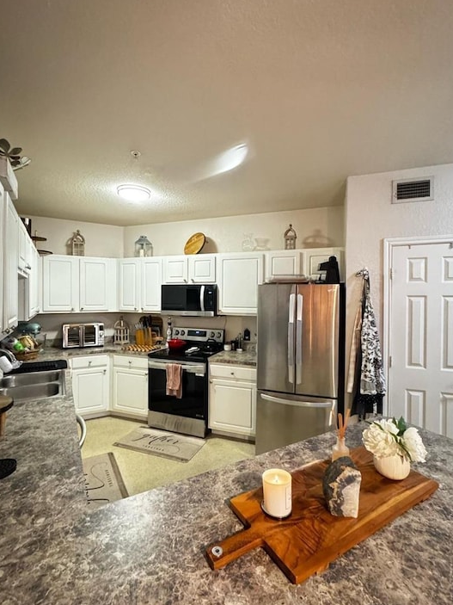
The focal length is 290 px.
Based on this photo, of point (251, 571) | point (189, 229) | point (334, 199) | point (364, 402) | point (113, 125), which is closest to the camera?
point (251, 571)

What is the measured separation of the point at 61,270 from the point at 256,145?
3.05m

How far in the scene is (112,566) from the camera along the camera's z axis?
744mm

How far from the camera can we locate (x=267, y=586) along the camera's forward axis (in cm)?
70

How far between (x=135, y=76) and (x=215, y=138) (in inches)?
26.9

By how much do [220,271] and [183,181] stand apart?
126 centimetres

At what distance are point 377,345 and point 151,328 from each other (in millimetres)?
3089

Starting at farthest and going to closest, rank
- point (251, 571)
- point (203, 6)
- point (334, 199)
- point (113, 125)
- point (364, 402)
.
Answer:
point (334, 199)
point (364, 402)
point (113, 125)
point (203, 6)
point (251, 571)

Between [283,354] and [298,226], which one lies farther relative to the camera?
[298,226]

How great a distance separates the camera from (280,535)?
32.7 inches

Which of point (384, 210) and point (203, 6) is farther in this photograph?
point (384, 210)

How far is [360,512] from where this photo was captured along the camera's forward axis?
93 cm

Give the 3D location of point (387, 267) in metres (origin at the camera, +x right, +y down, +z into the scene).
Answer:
(1.40, -0.31, 2.51)

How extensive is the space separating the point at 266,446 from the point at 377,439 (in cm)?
209

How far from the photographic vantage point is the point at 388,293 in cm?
252

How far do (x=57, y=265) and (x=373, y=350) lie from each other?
151 inches

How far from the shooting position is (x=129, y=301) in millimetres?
4141

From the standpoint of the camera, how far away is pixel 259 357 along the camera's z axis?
297cm

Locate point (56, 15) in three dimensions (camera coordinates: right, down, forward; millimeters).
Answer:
(-677, -1139, 1132)

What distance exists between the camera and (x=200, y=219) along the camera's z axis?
13.4 feet

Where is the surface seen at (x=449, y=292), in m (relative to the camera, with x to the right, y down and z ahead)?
(1.83, -0.09, 2.37)

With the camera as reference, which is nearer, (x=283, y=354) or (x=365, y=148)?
(x=365, y=148)

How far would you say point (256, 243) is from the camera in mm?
3840
